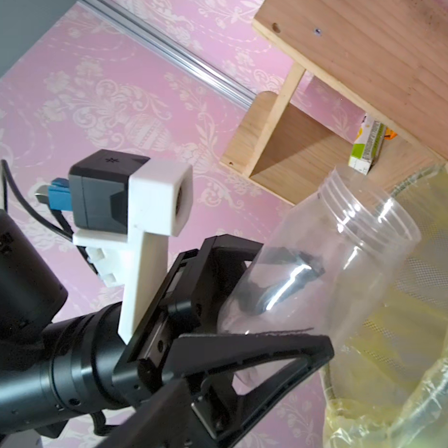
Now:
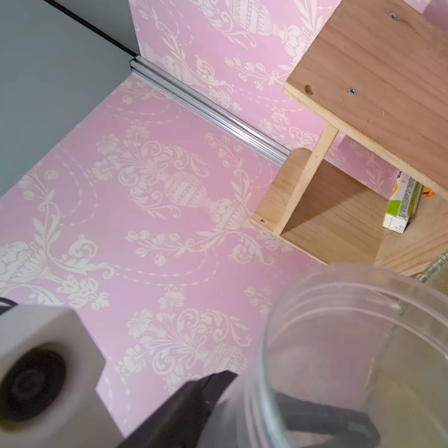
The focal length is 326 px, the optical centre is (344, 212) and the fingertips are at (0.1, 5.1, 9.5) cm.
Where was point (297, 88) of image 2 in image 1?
[265, 25]
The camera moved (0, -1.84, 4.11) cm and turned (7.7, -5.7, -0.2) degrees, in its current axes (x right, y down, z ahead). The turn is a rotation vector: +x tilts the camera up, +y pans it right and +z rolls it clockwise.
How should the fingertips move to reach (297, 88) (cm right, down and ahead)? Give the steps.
Match in image 1: (265, 25)
Lens distortion: small
With the camera's turn undone = (265, 25) rotated by (-7.7, 5.7, 0.2) degrees = (303, 82)
Parallax in x = 303 - 297 = 6 px, too small to triangulate
Depth ≈ 30.7 cm
Right of the camera ≈ -4.4 cm
Down from the camera ≈ -10.9 cm
Offset = (right, down, depth) - fingertips = (-4.4, -10.9, 30.7) - (0.1, 5.1, 9.5) = (-4.5, -16.0, 21.2) cm
Between the fingers? no
